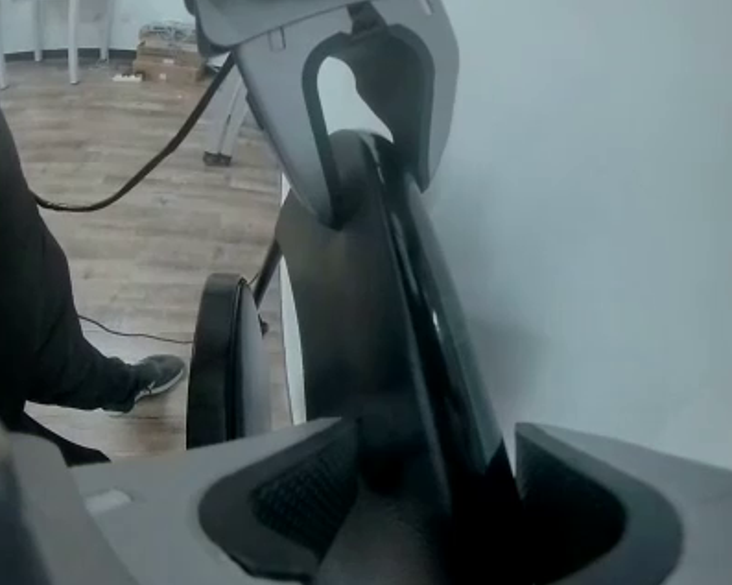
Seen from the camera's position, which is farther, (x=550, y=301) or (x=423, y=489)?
(x=550, y=301)

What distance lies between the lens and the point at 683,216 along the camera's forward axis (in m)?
0.066

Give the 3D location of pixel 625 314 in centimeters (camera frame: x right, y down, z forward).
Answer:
(11.6, 1.1, 9.1)

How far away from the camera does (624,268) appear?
0.302 feet

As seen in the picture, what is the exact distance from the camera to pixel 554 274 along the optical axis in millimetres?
125

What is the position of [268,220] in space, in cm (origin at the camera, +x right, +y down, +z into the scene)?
(-51.8, -36.8, 144.6)

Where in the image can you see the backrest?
(369,342)

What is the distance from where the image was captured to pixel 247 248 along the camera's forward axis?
1.327 meters

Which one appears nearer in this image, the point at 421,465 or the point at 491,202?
the point at 421,465

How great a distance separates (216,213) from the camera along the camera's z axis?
134.9 cm

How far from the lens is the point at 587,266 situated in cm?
10.8

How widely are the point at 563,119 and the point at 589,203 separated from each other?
5.4 centimetres

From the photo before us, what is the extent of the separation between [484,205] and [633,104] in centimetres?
10.7

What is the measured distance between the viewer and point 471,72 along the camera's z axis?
16.8cm

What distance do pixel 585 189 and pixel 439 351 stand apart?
111mm

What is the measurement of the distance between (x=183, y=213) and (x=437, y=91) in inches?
59.43

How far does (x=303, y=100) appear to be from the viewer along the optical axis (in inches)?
4.09

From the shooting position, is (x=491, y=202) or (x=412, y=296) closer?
(x=412, y=296)
